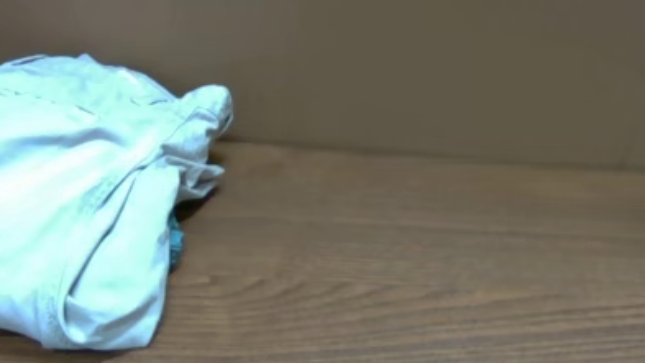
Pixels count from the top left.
Along the viewing direction, how far away is the spot at (396, 316)? Answer in a sentence.
Answer: From where the picture was taken, the spot at (396, 316) is about 36.8cm away.
Camera-to-spot at (217, 253) range? Answer in a sentence.
Answer: Along the camera's viewing axis, the spot at (217, 253) is 42.8cm out.
Taking 24cm as the threshold, is the spot at (440, 230) beyond it from the camera? Write 1 for yes and 0 for no.
Answer: 1
Distance, the spot at (255, 115) to the spot at (217, 253)? Answer in a sentence.
Answer: The segment joining the spot at (255, 115) and the spot at (217, 253) has a length of 22.8cm.
Out of the spot at (276, 35) and the spot at (54, 155), which is closer in? Answer in a sentence.
Answer: Of the spot at (276, 35) and the spot at (54, 155), nearest the camera position is the spot at (54, 155).
